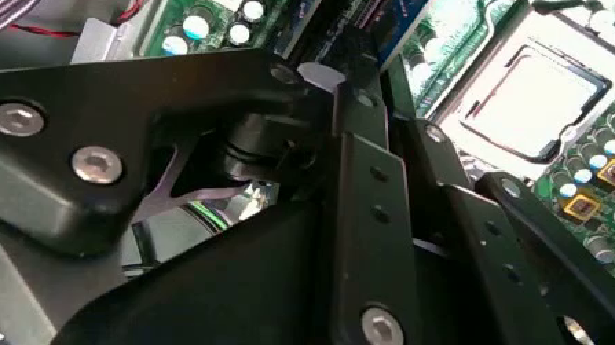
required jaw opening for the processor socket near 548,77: 5.5 centimeters
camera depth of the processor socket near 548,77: 17.4 centimeters
